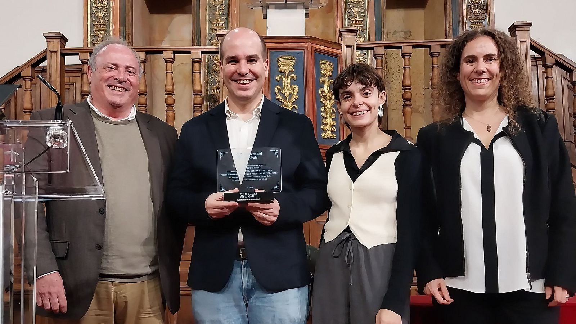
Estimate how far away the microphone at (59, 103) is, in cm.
172.9
